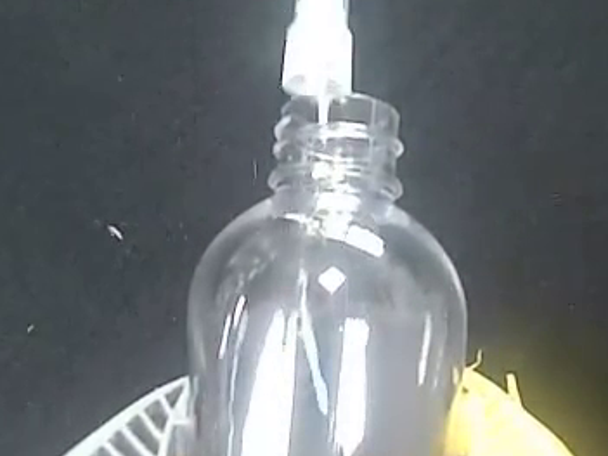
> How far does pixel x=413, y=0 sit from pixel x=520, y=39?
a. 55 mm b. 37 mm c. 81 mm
b. 37 mm
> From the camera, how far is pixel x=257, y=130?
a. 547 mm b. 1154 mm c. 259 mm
c. 259 mm
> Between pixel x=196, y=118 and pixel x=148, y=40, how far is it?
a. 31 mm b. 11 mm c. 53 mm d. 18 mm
a. 31 mm
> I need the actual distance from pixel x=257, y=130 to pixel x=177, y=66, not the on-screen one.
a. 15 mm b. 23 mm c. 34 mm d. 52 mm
c. 34 mm
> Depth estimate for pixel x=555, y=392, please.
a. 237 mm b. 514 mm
a. 237 mm
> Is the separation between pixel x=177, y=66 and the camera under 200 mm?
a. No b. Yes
a. No
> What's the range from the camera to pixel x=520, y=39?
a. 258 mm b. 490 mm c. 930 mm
a. 258 mm
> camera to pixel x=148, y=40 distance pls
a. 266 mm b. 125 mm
a. 266 mm
